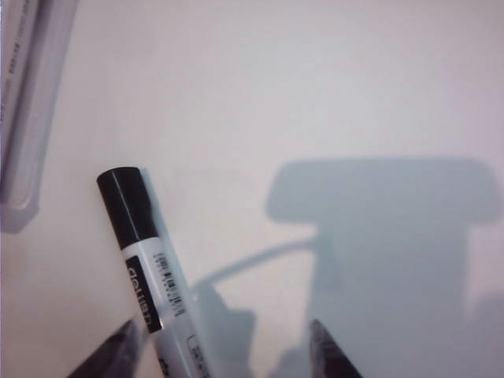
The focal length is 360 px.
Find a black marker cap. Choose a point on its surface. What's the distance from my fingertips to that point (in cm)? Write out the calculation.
Where the fingertips would meet: at (223, 327), depth: about 9.6 cm
Black marker cap: at (121, 185), depth: about 13.8 cm
Forward = object depth - fingertip depth = 13.8 - 9.6 = 4.2 cm
Right of the fingertips: about -4.3 cm
Down from the fingertips: about -3.8 cm
Distance = sqrt(forward^2 + right^2 + down^2) = sqrt(4.2^2 + (-4.3)^2 + (-3.8)^2) = 7.1 cm
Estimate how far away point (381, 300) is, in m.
0.13
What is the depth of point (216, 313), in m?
0.14
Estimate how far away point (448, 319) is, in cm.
12.2
